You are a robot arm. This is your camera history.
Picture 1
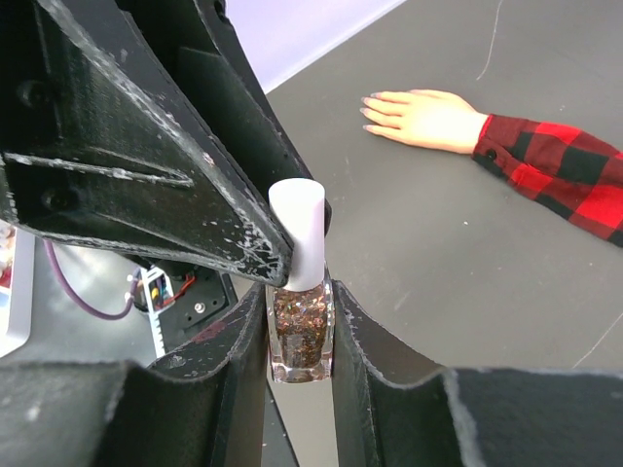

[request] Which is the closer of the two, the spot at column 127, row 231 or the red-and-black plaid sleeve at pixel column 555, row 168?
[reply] spot at column 127, row 231
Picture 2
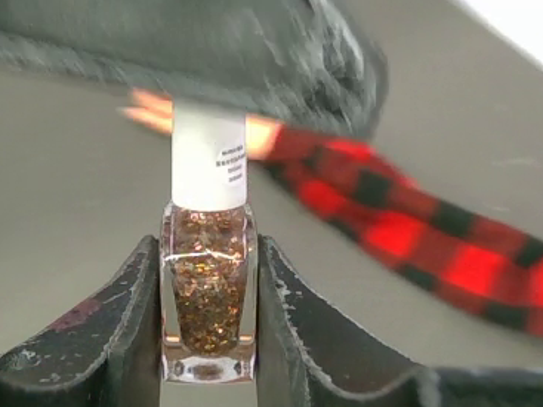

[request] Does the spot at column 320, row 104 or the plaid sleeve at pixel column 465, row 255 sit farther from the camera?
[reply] plaid sleeve at pixel column 465, row 255
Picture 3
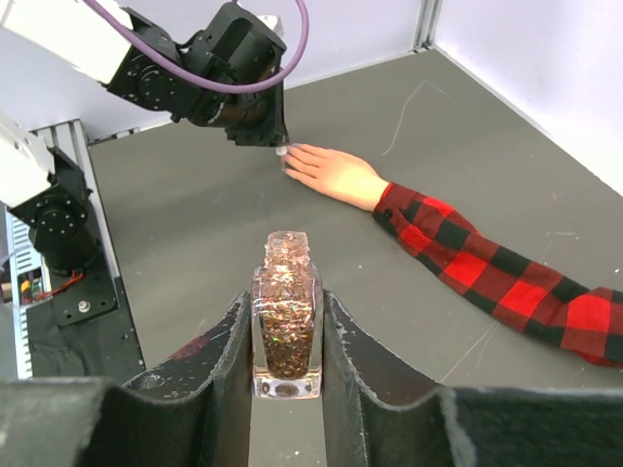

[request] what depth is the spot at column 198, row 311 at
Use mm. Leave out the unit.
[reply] 511
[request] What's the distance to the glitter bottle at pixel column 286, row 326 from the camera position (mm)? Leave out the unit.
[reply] 119
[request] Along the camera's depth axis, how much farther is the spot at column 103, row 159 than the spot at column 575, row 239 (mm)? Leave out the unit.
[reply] 91
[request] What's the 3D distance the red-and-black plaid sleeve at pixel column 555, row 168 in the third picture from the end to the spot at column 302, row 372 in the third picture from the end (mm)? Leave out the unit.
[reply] 374
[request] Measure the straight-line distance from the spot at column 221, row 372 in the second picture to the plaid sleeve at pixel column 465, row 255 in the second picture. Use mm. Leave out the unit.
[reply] 430
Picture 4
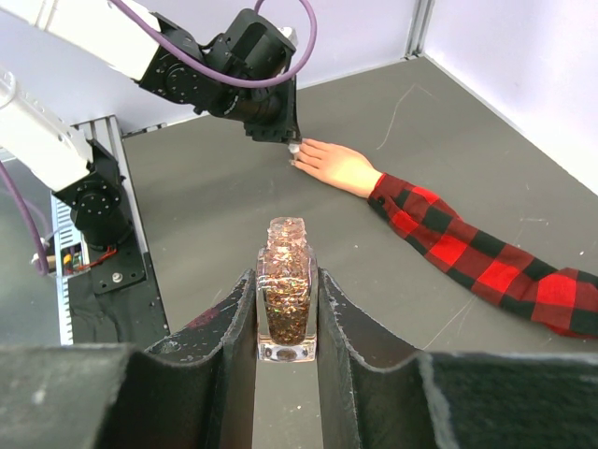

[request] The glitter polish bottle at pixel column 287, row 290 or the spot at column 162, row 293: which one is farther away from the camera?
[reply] spot at column 162, row 293
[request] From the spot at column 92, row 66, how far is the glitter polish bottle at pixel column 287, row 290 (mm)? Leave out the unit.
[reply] 729
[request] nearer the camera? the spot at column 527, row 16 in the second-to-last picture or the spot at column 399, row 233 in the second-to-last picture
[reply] spot at column 399, row 233 in the second-to-last picture
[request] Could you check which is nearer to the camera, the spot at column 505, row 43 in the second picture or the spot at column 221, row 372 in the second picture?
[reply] spot at column 221, row 372 in the second picture
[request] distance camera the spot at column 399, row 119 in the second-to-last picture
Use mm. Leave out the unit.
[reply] 745
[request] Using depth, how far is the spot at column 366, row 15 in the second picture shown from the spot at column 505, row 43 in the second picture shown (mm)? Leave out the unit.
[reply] 169
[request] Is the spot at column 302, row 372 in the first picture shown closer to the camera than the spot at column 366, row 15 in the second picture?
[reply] Yes
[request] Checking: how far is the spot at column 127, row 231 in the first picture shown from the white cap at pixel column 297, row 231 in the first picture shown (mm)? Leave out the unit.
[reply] 52
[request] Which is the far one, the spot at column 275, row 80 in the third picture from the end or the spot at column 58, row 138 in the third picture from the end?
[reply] spot at column 58, row 138 in the third picture from the end
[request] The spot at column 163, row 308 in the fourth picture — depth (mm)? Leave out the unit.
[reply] 493
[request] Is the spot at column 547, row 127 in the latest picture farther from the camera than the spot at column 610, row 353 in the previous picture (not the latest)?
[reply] Yes
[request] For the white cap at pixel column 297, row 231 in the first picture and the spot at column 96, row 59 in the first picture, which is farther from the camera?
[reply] white cap at pixel column 297, row 231 in the first picture
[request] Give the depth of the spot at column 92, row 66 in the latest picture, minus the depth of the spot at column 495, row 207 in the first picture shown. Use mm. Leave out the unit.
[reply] 234
